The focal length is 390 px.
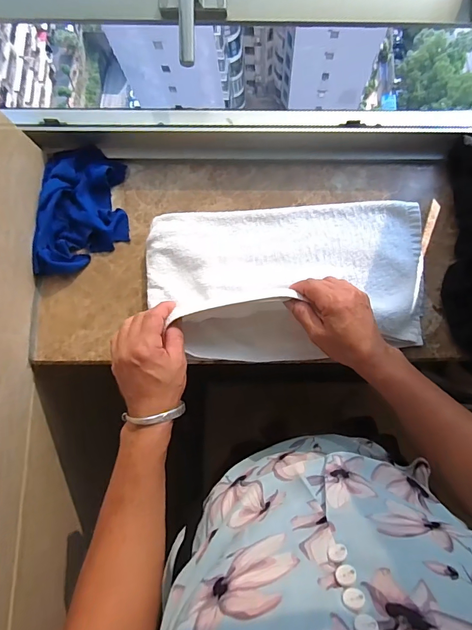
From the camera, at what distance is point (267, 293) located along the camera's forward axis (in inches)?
18.83

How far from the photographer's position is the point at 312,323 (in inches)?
17.39

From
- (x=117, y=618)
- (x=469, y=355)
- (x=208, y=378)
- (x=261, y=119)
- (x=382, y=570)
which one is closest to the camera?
(x=382, y=570)

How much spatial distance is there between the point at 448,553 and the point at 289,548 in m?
0.104

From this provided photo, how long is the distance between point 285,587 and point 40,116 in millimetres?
621

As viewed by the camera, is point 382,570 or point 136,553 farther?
point 136,553

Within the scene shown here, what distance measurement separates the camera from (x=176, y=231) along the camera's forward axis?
552 mm

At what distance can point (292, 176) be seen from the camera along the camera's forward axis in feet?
1.869

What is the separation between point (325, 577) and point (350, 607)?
24mm

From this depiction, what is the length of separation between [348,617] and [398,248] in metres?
0.434

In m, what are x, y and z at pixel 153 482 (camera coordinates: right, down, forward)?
(-0.081, 0.170, 0.429)

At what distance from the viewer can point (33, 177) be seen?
0.581 m

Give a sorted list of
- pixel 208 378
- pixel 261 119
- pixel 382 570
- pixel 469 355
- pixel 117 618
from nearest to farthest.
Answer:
pixel 382 570, pixel 117 618, pixel 469 355, pixel 261 119, pixel 208 378

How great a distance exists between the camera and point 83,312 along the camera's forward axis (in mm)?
588

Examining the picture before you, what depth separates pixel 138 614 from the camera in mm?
398

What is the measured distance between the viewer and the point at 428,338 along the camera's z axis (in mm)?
527

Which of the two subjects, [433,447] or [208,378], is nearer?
[433,447]

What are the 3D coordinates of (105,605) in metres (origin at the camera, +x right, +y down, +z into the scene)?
(-0.114, 0.258, 0.385)

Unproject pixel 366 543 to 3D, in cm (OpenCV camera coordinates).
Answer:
(9.2, 15.4, 27.1)

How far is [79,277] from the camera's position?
0.594 meters

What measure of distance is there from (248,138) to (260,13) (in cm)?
19.1

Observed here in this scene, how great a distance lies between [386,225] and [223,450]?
124.5 cm

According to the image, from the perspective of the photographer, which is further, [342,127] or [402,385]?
[342,127]
